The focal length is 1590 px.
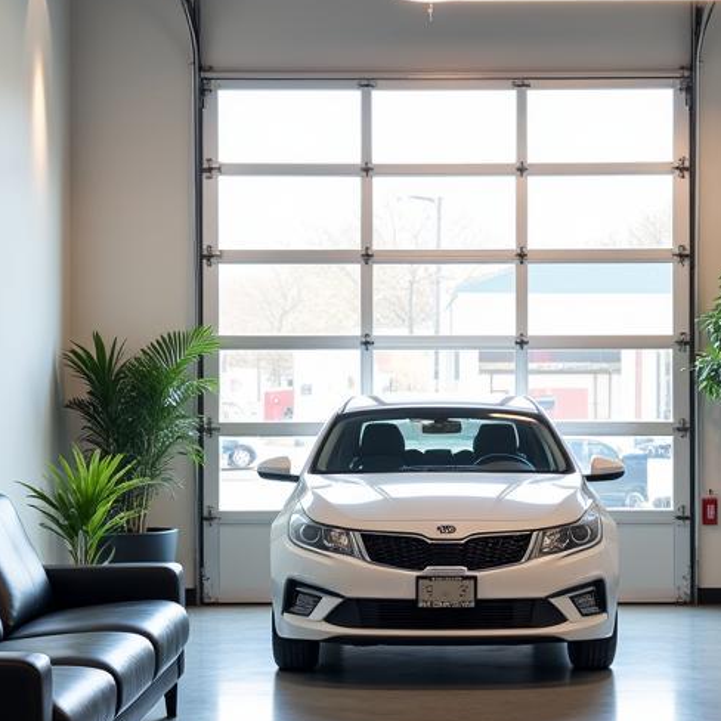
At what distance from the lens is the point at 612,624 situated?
7082 mm

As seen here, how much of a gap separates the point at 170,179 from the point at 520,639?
4.55 m

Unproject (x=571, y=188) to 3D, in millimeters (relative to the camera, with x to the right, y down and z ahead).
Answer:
(1353, -1105, 10177)

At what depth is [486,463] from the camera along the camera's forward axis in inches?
301

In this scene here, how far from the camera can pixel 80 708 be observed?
4567 mm

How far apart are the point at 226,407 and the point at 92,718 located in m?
5.50

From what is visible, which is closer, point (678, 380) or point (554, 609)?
point (554, 609)

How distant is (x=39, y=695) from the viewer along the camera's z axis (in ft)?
13.9

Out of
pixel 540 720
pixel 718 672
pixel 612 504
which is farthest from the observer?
pixel 612 504

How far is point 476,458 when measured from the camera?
7.69 meters

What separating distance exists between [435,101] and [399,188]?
0.60m

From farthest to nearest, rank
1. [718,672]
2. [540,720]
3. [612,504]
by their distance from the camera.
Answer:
[612,504], [718,672], [540,720]

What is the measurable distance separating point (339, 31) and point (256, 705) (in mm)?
5047

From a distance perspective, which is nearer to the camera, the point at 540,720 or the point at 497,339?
the point at 540,720

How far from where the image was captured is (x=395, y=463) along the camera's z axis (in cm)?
763

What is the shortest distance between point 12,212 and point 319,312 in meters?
2.37

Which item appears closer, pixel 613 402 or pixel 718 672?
pixel 718 672

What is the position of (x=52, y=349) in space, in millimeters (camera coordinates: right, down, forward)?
(-1812, -64, 9496)

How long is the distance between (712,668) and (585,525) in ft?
3.71

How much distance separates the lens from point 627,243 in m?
10.1

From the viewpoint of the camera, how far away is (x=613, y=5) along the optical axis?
10093 millimetres

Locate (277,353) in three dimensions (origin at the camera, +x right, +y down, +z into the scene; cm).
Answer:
(-53, -4, 1018)

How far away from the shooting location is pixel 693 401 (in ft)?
32.8
